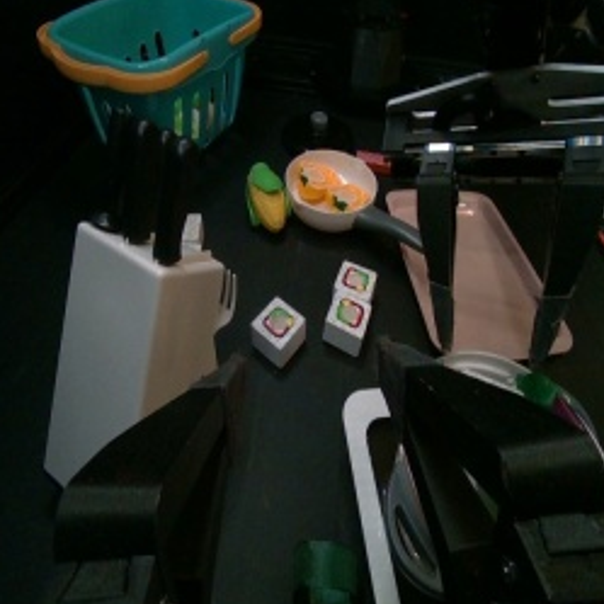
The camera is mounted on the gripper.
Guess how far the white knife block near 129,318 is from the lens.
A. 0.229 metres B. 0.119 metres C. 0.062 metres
A.
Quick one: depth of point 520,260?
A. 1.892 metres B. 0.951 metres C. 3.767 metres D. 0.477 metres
D.
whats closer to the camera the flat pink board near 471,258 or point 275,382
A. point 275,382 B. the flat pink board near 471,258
A.
